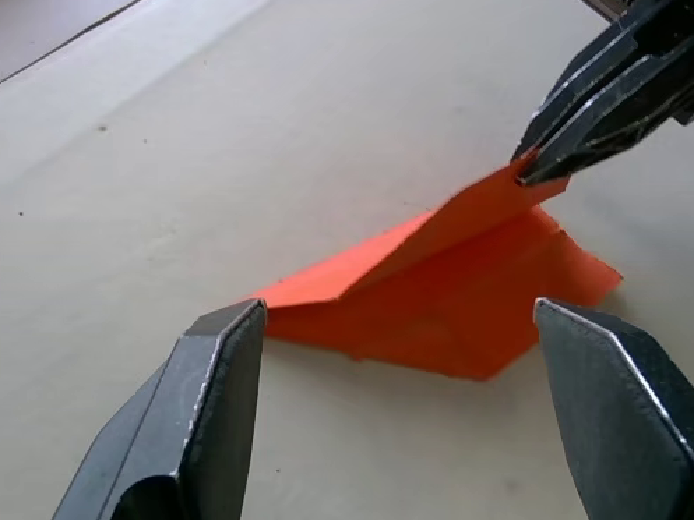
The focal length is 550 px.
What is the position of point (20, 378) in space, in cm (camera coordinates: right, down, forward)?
(-10.3, 3.7, 17.3)

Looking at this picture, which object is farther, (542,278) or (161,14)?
(161,14)

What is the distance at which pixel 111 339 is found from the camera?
0.18 m

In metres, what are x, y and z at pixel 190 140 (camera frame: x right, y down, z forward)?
(-0.067, -0.052, 0.241)

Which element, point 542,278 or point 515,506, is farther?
point 542,278

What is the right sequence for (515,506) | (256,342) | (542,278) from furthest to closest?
(542,278)
(515,506)
(256,342)

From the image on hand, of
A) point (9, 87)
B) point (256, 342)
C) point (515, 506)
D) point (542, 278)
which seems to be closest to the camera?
point (256, 342)

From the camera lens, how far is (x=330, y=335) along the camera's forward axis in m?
0.19

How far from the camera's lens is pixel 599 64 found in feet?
0.58

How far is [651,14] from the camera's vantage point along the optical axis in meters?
0.17

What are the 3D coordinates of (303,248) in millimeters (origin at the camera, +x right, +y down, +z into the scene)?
(-16, -4, 206)

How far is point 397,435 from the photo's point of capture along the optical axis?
6.61 inches

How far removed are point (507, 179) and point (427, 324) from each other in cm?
5.6

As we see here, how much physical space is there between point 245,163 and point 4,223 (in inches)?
3.69

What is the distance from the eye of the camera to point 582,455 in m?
0.08

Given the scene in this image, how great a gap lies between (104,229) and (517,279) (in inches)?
6.13

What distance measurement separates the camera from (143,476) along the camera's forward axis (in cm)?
5.7

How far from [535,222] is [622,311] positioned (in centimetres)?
4.6

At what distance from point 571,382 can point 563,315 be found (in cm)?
1.1

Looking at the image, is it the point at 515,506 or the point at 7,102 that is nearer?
the point at 515,506

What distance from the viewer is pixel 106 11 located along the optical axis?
0.969 feet

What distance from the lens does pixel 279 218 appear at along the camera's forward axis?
0.21 metres

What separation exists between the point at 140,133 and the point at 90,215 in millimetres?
48
